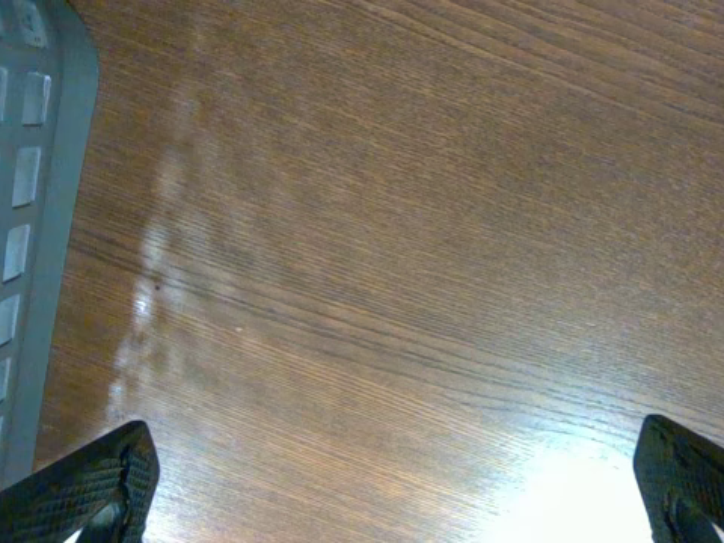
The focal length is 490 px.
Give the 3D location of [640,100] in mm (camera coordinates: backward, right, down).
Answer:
(-213, 127, -78)

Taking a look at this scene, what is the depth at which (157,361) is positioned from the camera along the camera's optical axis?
29.9 cm

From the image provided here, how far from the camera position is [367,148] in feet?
0.797

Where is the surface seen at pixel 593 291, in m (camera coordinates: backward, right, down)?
(-0.239, 0.117, 0.010)

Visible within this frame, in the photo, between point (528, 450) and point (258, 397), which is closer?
point (528, 450)

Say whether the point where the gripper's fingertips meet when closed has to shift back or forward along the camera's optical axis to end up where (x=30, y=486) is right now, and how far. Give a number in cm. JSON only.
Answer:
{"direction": "back", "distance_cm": 2.4}

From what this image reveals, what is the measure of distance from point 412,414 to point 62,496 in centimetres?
22.0

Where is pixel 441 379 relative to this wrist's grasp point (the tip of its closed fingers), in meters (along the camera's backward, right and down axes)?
(-0.172, 0.037, 0.025)

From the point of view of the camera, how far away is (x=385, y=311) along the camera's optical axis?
0.263 meters

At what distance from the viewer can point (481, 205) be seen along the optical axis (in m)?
0.239

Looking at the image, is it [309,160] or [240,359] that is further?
[240,359]

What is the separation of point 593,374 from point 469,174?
125 millimetres

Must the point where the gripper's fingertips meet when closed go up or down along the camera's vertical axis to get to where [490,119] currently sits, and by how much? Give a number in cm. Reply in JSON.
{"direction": "up", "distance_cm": 10.6}

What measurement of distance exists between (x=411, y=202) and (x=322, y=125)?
0.058m

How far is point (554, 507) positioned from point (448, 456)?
0.069 metres

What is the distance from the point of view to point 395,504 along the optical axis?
0.963 feet

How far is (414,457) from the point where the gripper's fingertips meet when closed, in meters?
0.204

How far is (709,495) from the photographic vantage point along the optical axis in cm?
7.0

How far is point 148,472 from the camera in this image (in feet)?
0.317

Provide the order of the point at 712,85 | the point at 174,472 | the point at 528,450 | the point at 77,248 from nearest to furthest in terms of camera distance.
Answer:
the point at 712,85 < the point at 528,450 < the point at 77,248 < the point at 174,472

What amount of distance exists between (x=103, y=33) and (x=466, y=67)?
182mm

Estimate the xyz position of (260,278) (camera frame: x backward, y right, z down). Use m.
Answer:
(-0.272, -0.055, 0.004)

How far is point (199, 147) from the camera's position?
0.852ft

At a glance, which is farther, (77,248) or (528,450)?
(77,248)

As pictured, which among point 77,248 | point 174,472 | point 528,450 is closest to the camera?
point 528,450

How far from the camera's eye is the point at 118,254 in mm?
285

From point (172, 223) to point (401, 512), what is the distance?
0.703 ft
